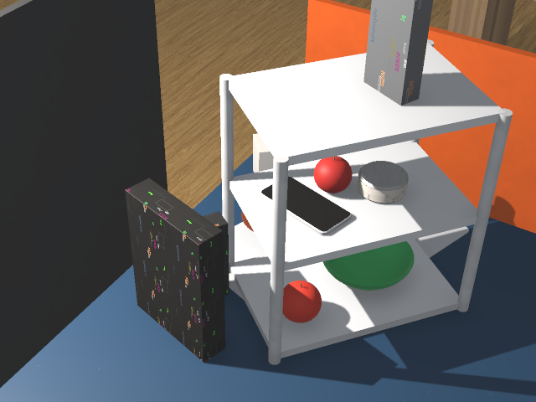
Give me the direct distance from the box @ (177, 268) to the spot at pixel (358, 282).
About 1.2 feet.
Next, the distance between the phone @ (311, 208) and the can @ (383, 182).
Around 0.4 feet.
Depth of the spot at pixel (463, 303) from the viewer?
Maybe 5.0 feet.
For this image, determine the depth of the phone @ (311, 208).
Approximately 4.6 feet.
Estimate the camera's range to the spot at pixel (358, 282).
Roughly 5.2 feet.
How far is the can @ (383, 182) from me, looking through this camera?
The camera is 4.7 feet from the can @ (383, 182).
